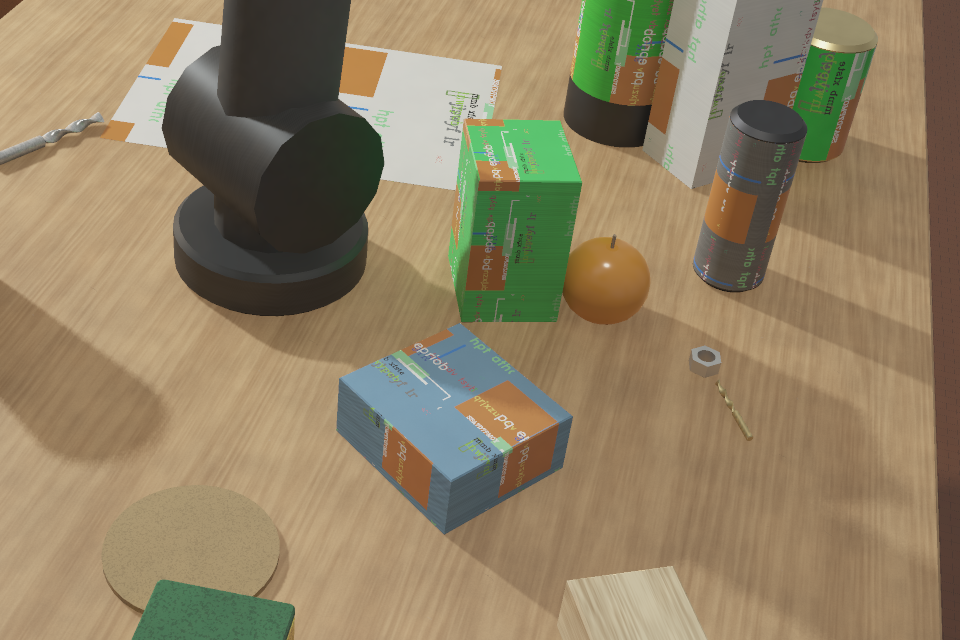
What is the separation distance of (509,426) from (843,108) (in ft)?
1.596

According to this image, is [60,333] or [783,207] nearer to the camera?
[60,333]

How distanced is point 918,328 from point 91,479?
581 millimetres

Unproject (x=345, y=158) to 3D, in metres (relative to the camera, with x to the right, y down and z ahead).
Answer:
(-0.086, -0.104, 0.881)

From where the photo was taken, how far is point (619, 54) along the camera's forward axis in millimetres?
1087

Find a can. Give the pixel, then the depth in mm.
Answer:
[748, 194], 940 mm

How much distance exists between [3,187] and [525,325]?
39.7cm

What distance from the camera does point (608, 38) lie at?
1084 mm

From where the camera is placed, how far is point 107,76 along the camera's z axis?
3.740ft

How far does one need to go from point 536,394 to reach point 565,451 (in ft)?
0.130

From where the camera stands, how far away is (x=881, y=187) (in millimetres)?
1134

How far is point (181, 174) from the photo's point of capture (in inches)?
40.94

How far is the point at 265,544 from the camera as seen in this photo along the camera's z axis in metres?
0.760

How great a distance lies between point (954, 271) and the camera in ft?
8.313

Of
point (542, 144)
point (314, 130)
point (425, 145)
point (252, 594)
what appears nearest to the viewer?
point (252, 594)

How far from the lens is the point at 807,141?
3.722 ft

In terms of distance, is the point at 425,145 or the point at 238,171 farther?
the point at 425,145

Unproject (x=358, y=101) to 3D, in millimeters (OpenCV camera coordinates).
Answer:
(-102, -183, 1151)
